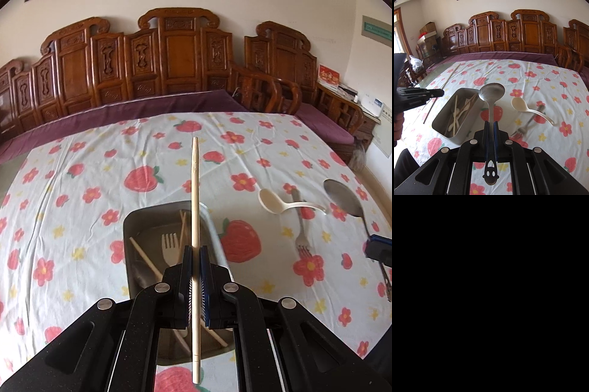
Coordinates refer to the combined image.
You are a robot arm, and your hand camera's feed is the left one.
Q: What's the z-distance of the pale bamboo chopstick at column 195, row 193 from the camera, in centimeters? Round it. Number only.
A: 13
Q: Note to self: check how much farther the point at column 107, row 70 is from the camera than the rectangular steel tin at column 133, row 220. Use centimeters. Round it. Number only.
A: 61
Q: Of the two, the point at column 89, row 206 and the point at column 94, row 111, which is closest to the camera?
A: point at column 89, row 206
Q: How far into the scene is the point at column 339, row 254, counting from the camera, in centimeters? Round it. Number only.
A: 27
Q: Is the point at column 147, row 112 less than 66 centimeters from the camera? Yes or no?
A: no
